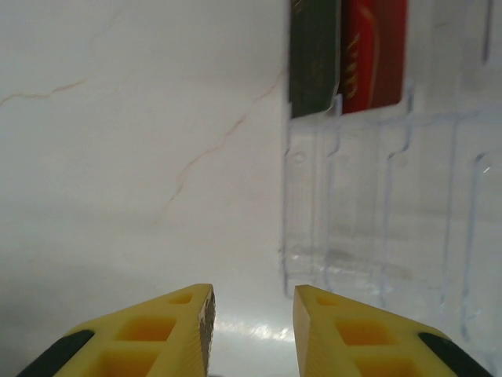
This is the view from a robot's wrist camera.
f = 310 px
Prompt: To set a cup down right next to the red card @ (376, 55), which side of the image should it go on, left or right?
Options: left | right
Response: right

Prompt: Hand placement for shoving the red card @ (376, 55) away from the gripper: right or left side of it, from the camera's view?
Options: left | right
Response: left

